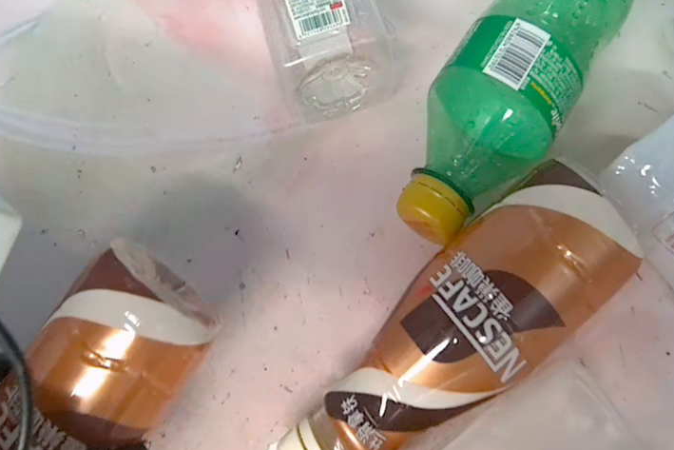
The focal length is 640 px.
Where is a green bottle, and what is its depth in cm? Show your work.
Location: (510, 83)
Endpoints: (457, 51), (566, 114)
Apparent size = sqrt((566 - 457)**2 + (114 - 51)**2) = 126 px
Actual size ~ 5.5 cm
Depth = focal length * actual size / apparent size = 640 * 5.5 / 126 = 27.9 cm
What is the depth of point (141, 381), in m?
0.230
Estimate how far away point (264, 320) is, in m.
0.311
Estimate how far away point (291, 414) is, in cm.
29.2
